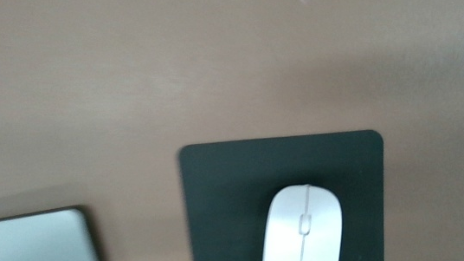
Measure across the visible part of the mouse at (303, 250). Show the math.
Physical span ~ 5.8 cm
Edge pixels: (264, 246), (339, 254)
Apparent span = sqrt((339 - 264)**2 + (254 - 246)**2) = 75 px
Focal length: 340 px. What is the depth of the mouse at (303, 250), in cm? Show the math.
Depth = focal length * physical span / apparent span = 340 * 5.8 / 75 = 26.3 cm
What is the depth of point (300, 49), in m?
0.25
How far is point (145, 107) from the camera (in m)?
0.27
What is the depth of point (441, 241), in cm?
27.5
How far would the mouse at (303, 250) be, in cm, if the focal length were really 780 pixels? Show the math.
Depth = focal length * physical span / apparent span = 780 * 5.8 / 75 = 60.3 cm
